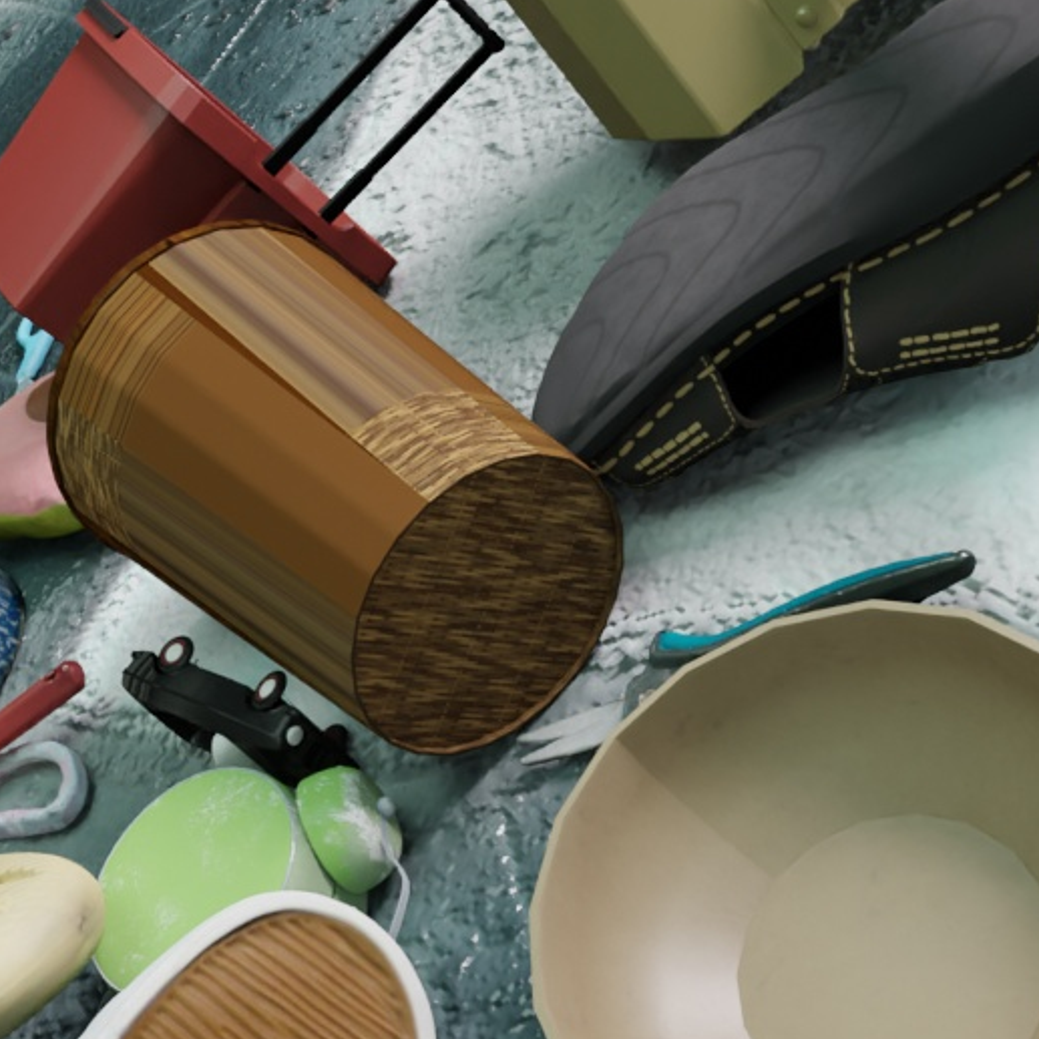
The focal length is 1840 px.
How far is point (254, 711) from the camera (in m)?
0.60
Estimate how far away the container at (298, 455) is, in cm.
60.1
